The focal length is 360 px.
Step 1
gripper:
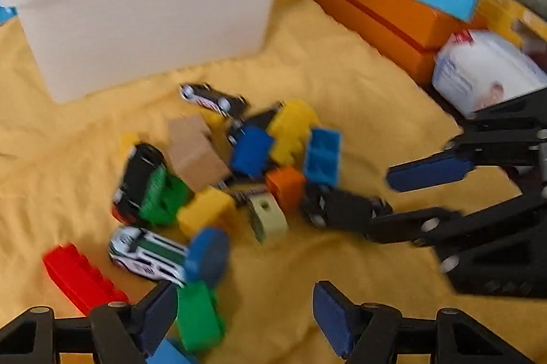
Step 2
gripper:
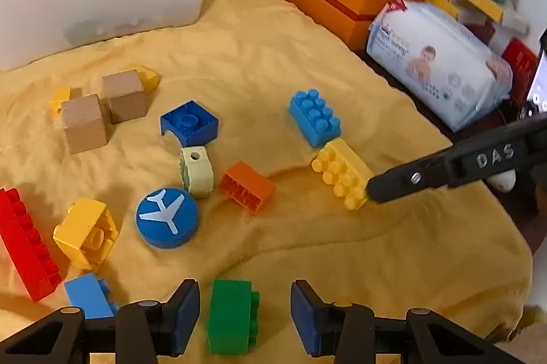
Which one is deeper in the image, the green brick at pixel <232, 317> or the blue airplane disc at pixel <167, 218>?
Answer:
the blue airplane disc
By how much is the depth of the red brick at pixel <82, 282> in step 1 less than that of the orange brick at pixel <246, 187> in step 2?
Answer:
0.037 meters
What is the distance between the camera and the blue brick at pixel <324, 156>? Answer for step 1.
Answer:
roughly 0.249 meters
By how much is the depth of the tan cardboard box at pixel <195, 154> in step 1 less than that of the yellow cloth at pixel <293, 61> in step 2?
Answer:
0.102 meters
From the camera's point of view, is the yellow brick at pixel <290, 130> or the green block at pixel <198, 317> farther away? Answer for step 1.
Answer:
the yellow brick
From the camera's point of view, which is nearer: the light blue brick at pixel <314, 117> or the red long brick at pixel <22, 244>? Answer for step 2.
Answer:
the red long brick
